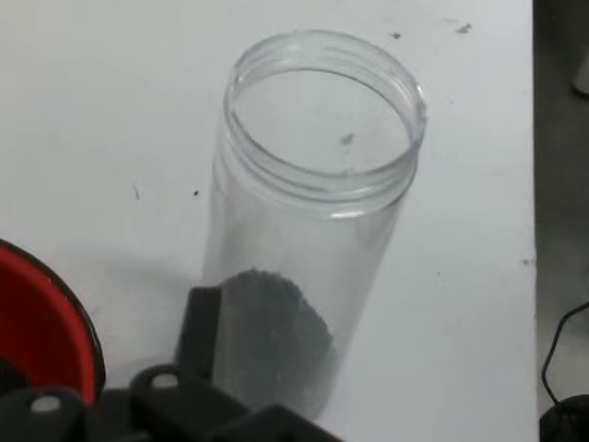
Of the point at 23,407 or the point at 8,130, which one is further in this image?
the point at 8,130

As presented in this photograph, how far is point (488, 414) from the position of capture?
410mm

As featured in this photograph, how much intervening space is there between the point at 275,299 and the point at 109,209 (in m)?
0.18

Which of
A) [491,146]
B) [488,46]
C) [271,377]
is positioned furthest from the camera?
[488,46]

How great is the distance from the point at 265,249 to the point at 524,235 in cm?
23.5

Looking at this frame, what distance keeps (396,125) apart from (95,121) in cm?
24.4

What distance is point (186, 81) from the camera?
1.661 ft

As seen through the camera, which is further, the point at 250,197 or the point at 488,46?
the point at 488,46

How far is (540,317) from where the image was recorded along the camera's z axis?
110.8 centimetres

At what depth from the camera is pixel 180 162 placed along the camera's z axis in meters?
0.47

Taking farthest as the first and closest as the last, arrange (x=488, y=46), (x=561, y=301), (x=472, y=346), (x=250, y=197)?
(x=561, y=301) → (x=488, y=46) → (x=472, y=346) → (x=250, y=197)

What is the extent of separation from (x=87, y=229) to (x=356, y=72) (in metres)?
0.20

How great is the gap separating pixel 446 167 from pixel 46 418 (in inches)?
15.40

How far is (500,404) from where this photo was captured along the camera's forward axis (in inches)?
16.29

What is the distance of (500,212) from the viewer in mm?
480

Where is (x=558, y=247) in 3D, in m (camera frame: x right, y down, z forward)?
(0.340, 0.034, 1.173)

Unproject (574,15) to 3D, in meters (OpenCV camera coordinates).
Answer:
(0.447, -0.328, 1.451)

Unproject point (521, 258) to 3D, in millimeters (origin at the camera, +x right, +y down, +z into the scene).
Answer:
(116, 19, 464)

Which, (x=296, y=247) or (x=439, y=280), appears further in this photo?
(x=439, y=280)

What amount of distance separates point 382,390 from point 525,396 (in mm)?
66

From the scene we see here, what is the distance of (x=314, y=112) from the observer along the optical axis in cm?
28.2

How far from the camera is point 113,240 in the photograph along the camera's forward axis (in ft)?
1.44

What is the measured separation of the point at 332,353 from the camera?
34.0cm
